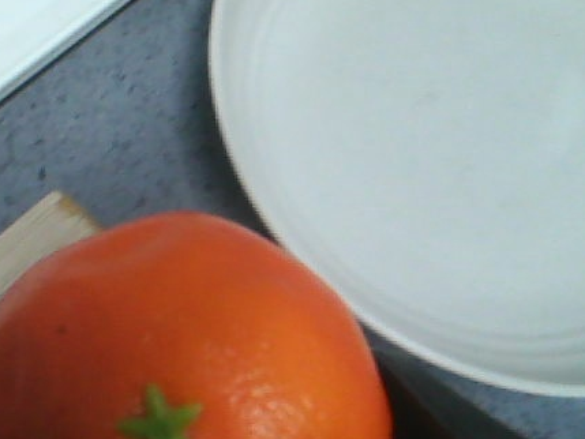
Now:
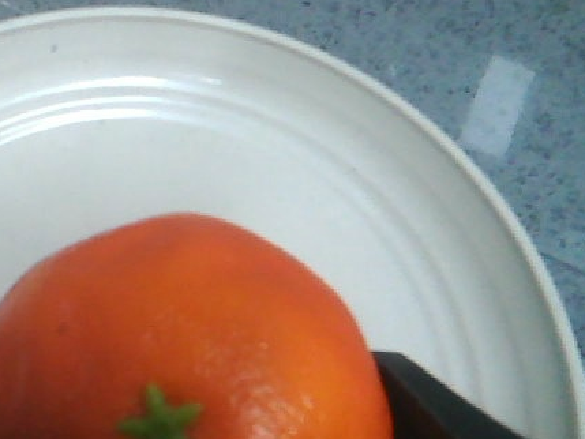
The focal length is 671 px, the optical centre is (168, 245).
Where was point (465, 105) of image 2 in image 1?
out of view
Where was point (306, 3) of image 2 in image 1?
out of view
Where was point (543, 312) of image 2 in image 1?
out of view
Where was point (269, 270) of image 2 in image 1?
moved
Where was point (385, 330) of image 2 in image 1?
out of view
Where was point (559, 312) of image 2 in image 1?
out of view
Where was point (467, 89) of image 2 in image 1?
out of view
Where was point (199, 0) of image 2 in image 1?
out of view
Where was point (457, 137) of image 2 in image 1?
out of view
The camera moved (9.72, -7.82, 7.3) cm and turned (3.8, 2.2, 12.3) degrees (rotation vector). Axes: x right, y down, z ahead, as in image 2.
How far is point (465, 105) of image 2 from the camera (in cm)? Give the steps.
Same point in image 1: out of view, so can't triangulate
Estimated depth ≈ 21.2 cm
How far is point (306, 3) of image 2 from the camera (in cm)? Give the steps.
Same point in image 1: out of view, so can't triangulate
Estimated depth ≈ 22.6 cm
